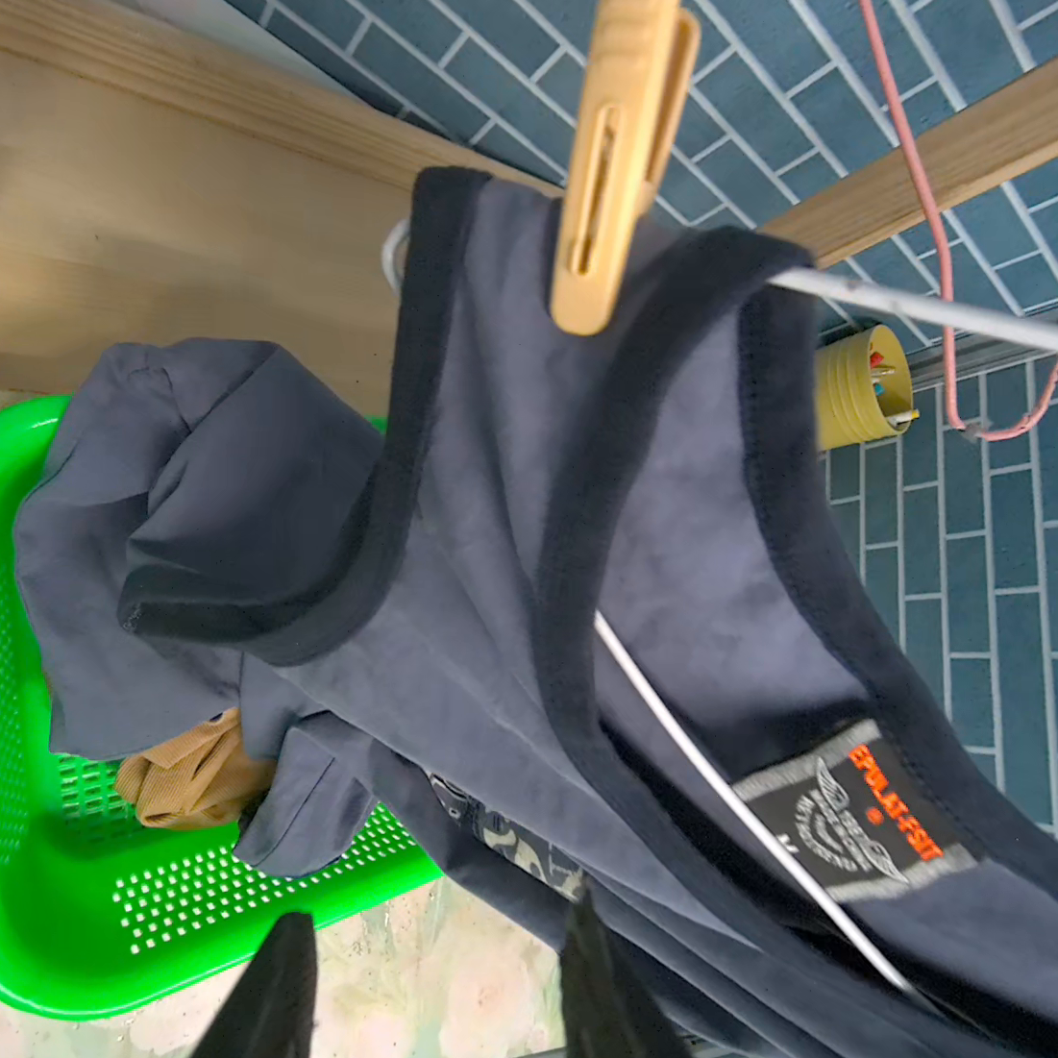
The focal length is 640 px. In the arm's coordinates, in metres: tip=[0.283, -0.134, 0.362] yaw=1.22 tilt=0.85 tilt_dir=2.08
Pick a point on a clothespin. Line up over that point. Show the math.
Clothespin: at (626, 177)
Where the gripper would land: (95, 731)
Gap right in the picture: about 0.031 m
Gap up in the picture: about 0.114 m
Picture right, in the arm's axes = (cos(yaw), sin(yaw)) = (cos(1.22), sin(1.22)) = (0.344, 0.939)
Picture up, in the arm's axes = (-sin(yaw), cos(yaw)) = (-0.939, 0.344)
Move = gap right * picture right + gap up * picture up = 0.031 * (0.344, 0.939) + 0.114 * (-0.939, 0.344) = (-0.096, 0.068) m
Goal = tip + move = (0.283, -0.134) + (-0.096, 0.068) = (0.187, -0.066) m
Length of the move = sqrt((-0.096)^2 + 0.068^2) = 0.118 m
Lined up before moving (within 0.02 m)? 0.118 >= 0.02, so no
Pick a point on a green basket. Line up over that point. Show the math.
Green basket: at (101, 913)
Where the gripper would land: (95, 731)
Gap right in the picture: about 0.011 m
Gap up in the picture: about -0.088 m
Picture right, in the arm's axes = (cos(yaw), sin(yaw)) = (cos(1.22), sin(1.22)) = (0.344, 0.939)
Picture up, in the arm's axes = (-sin(yaw), cos(yaw)) = (-0.939, 0.344)
Move = gap right * picture right + gap up * picture up = 0.011 * (0.344, 0.939) + (-0.088) * (-0.939, 0.344) = (0.086, -0.020) m
Goal = tip + move = (0.283, -0.134) + (0.086, -0.020) = (0.369, -0.154) m
Length of the move = sqrt(0.086^2 + (-0.020)^2) = 0.088 m
Lined up before moving (within 0.02 m)? 0.088 >= 0.02, so no
